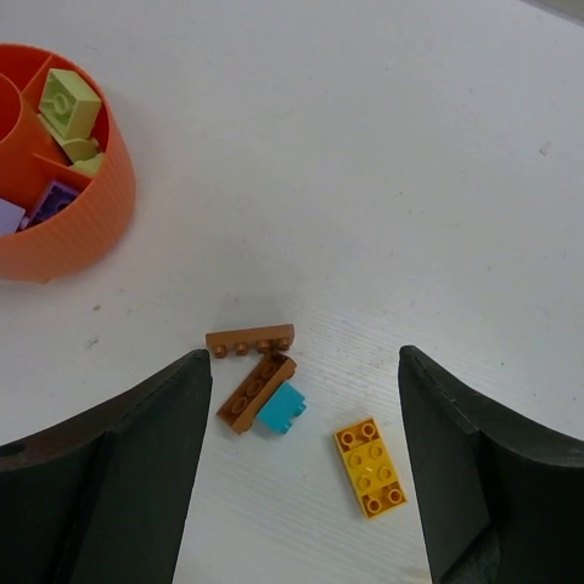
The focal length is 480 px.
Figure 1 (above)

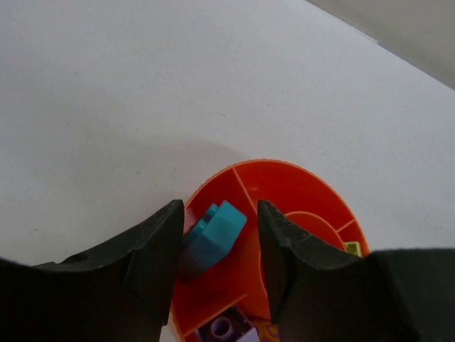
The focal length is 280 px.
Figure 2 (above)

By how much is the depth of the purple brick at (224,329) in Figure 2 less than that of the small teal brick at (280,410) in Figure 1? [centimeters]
17.0 centimeters

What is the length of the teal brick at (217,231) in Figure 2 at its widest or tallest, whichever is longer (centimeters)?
Approximately 5.1 centimeters

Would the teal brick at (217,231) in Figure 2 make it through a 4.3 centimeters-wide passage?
Yes

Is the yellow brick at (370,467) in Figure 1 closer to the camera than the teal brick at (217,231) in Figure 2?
No

